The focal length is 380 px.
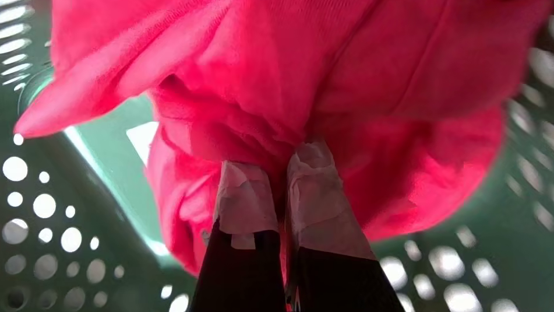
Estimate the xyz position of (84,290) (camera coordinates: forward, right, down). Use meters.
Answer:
(0.316, -0.167, 0.116)

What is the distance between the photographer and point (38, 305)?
0.279 meters

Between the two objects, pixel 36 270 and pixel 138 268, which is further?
pixel 138 268

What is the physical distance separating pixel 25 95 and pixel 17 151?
0.047 m

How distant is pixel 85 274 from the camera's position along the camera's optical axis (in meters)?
0.320

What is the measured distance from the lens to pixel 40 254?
0.287m

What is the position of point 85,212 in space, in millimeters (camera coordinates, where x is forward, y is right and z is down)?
(326, -171, 50)

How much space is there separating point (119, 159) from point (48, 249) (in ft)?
0.301

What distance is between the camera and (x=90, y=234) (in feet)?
1.078

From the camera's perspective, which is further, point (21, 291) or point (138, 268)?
point (138, 268)

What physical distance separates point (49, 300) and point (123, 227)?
0.282 ft

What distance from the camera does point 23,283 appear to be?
0.271 metres

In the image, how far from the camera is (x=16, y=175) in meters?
0.276

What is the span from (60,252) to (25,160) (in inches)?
3.20

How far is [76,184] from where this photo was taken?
31.7cm

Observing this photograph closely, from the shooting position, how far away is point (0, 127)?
262 millimetres
